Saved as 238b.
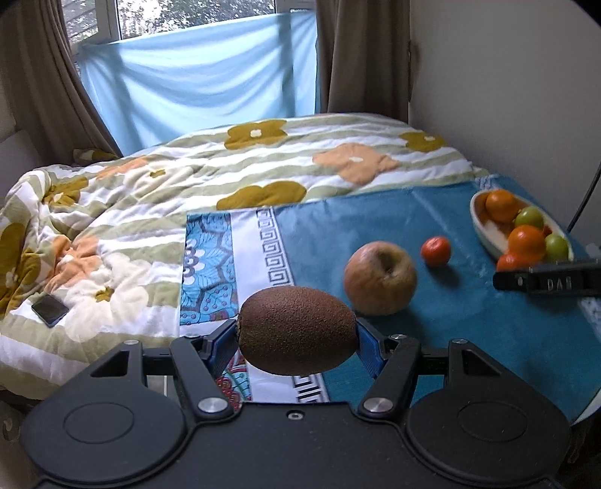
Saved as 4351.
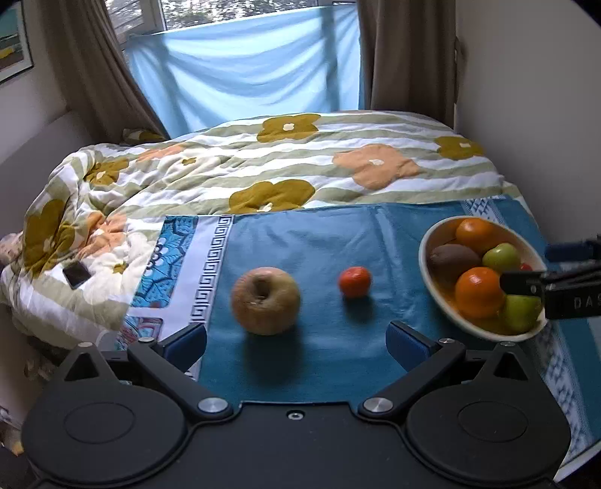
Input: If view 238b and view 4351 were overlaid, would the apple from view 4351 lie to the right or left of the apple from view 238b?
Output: left
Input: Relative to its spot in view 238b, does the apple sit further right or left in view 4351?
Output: left
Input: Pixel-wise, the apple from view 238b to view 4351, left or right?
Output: left
